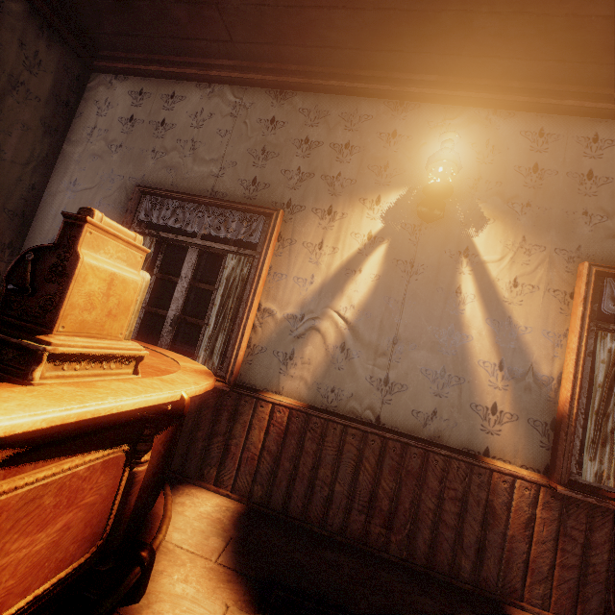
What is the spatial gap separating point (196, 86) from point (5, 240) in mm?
2527

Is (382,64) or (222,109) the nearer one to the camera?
(382,64)

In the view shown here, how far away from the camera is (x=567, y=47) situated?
7.53 feet

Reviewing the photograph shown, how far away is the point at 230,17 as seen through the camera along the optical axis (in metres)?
2.73

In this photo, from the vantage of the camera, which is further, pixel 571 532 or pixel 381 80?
pixel 381 80

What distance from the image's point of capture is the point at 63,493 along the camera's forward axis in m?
0.97

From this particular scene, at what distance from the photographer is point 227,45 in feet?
9.86

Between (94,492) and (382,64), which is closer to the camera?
(94,492)

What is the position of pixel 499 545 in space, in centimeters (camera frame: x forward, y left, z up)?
(212, -132, -164)

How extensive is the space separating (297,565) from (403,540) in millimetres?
815

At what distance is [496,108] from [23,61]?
442cm

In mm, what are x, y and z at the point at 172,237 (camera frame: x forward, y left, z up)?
(2949, 1295, 668)

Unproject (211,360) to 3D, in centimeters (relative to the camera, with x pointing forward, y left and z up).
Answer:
(266, 83, -46)

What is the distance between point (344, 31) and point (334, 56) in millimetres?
244

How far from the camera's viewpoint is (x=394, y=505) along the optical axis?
2.26m

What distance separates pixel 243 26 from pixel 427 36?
1.61m

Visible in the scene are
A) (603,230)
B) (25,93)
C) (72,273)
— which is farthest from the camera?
(25,93)

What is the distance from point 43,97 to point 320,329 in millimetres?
3709

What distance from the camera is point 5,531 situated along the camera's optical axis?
816mm

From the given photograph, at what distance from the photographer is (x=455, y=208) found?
2.62 metres

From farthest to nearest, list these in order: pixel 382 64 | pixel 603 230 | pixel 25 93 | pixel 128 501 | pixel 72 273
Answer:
pixel 25 93
pixel 382 64
pixel 603 230
pixel 128 501
pixel 72 273

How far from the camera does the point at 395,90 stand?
9.19ft

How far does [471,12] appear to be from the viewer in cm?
224
